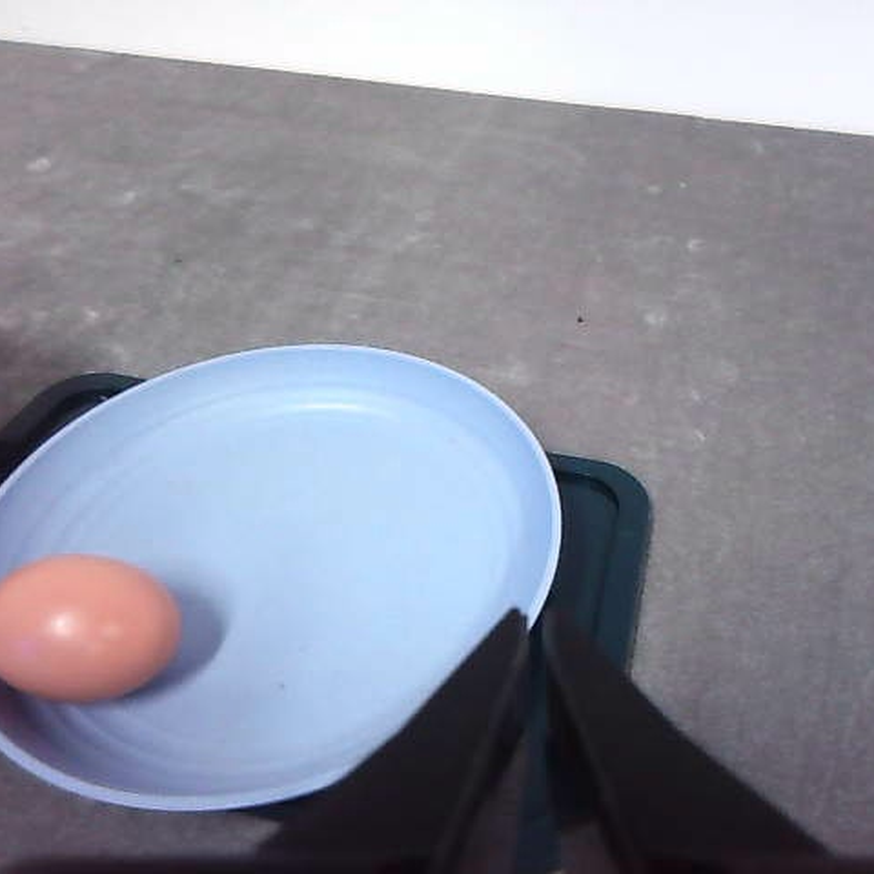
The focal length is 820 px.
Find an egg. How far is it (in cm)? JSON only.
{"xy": [79, 629], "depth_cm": 23.8}
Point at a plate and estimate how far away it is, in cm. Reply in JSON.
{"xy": [337, 528], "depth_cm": 30.8}
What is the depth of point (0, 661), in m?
0.238
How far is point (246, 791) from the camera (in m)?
0.230
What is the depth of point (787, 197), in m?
0.541
